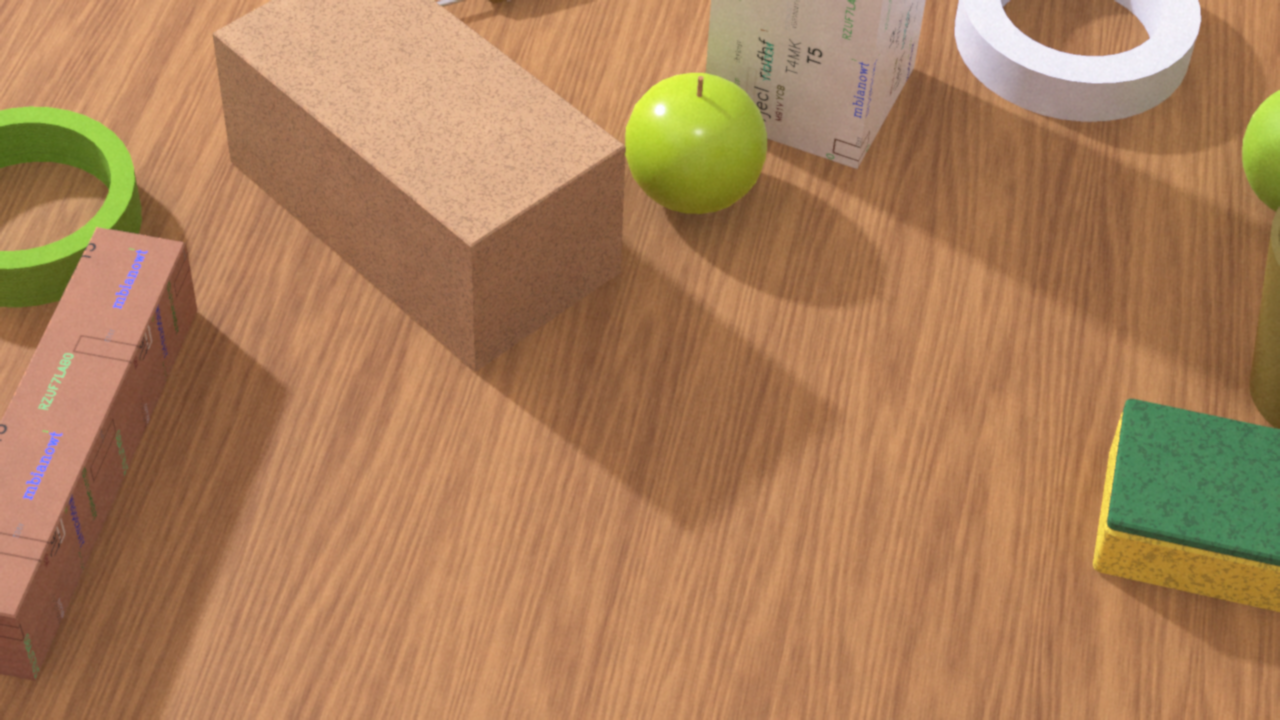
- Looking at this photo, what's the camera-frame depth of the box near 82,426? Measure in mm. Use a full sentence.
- The box near 82,426 has a depth from the camera of 863 mm.
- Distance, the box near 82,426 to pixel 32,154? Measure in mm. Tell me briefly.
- Straight-line distance, the box near 82,426 to pixel 32,154: 193 mm.
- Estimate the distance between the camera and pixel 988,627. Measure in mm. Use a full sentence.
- The picture puts pixel 988,627 at a depth of 870 mm.
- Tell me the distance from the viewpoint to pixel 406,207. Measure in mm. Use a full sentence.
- Pixel 406,207 sits 908 mm from the camera.
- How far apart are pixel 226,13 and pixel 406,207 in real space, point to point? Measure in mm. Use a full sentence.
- Measured point to point, pixel 226,13 and pixel 406,207 are 224 mm apart.
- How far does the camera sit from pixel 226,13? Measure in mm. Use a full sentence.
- The distance from the camera to pixel 226,13 comes out to 1078 mm.
